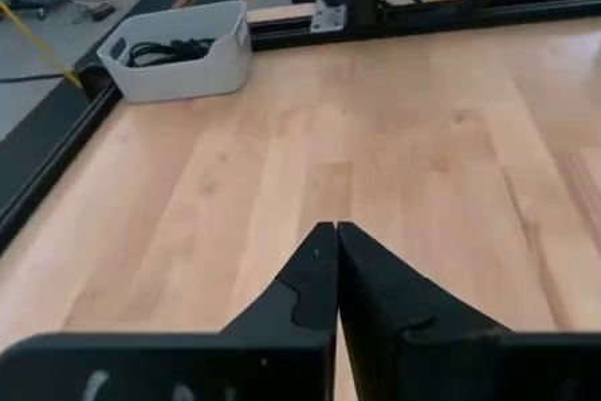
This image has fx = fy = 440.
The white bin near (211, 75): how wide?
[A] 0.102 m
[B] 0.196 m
[B]

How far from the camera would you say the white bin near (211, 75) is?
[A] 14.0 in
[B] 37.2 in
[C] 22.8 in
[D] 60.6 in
[C]

